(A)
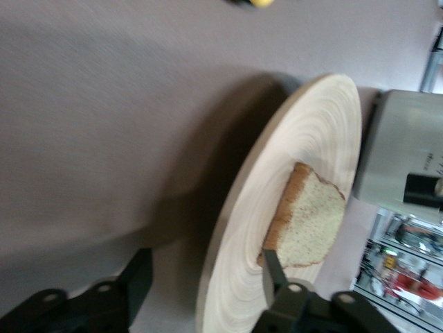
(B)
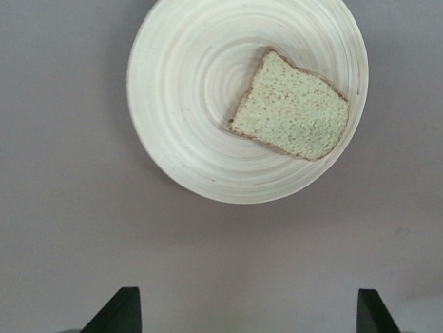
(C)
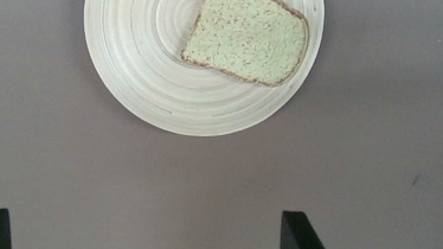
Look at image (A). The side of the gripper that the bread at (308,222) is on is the right.
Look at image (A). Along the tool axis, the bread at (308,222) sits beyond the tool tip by 13 cm.
